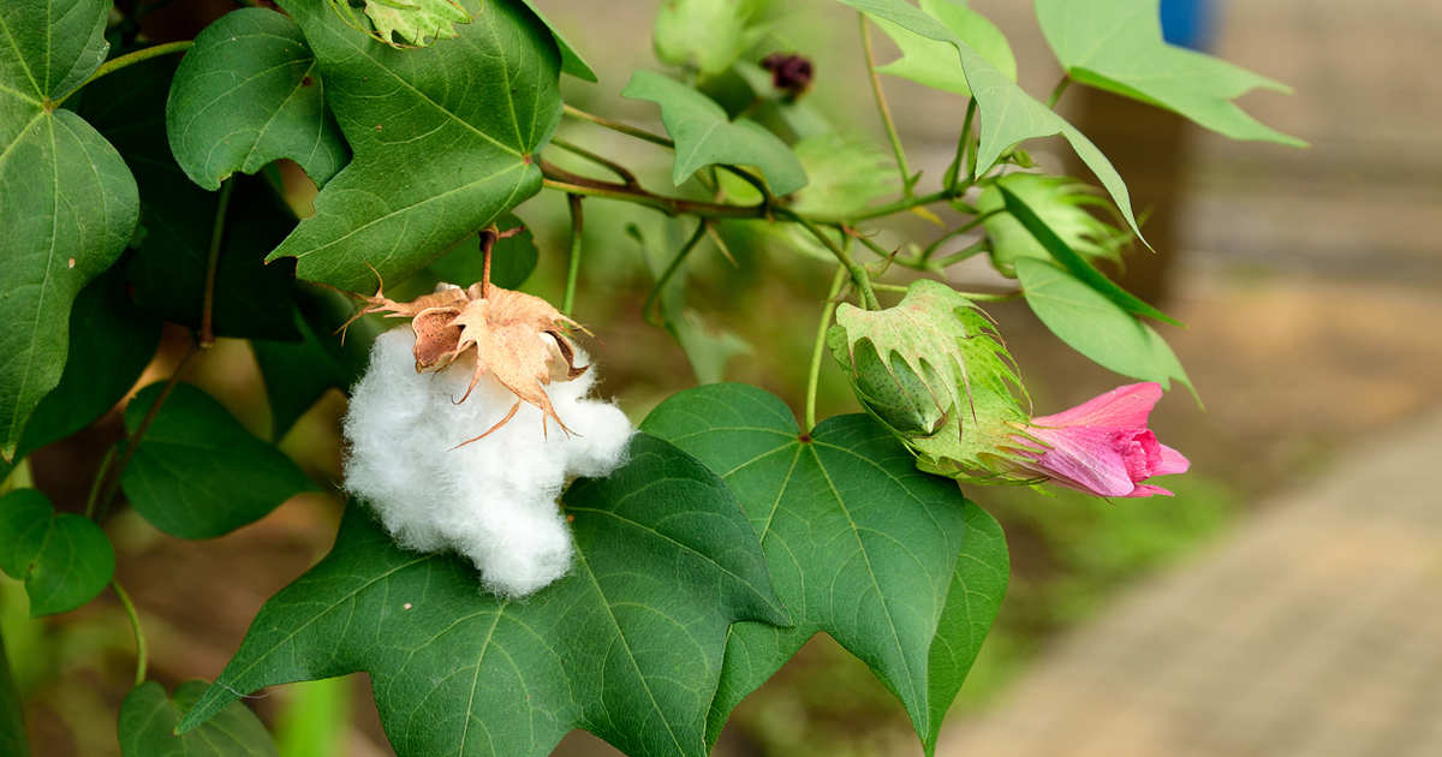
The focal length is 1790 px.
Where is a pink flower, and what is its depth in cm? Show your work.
Pixel: (1102, 445)
Edge pixels: (1012, 449), (1180, 453)
Size in the image = sqrt((1180 - 1012)^2 + (453 - 449)^2) = 168 px
True size ≈ 4.4 cm
Depth = focal length * true size / size in the image = 1790 * 4.4 / 168 = 46.9 cm
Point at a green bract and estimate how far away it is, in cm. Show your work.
Pixel: (933, 376)
Edge pixels: (848, 304), (1001, 453)
Size in the image = sqrt((1001 - 848)^2 + (453 - 304)^2) = 214 px
True size ≈ 5.5 cm
Depth = focal length * true size / size in the image = 1790 * 5.5 / 214 = 46.0 cm
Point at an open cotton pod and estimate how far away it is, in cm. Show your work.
Pixel: (481, 434)
Edge pixels: (438, 293), (529, 592)
Size in the image = sqrt((529 - 438)^2 + (592 - 293)^2) = 313 px
True size ≈ 7.9 cm
Depth = focal length * true size / size in the image = 1790 * 7.9 / 313 = 45.2 cm
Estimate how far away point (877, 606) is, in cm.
45.4
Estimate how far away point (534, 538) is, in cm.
44.6
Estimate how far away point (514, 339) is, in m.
0.432
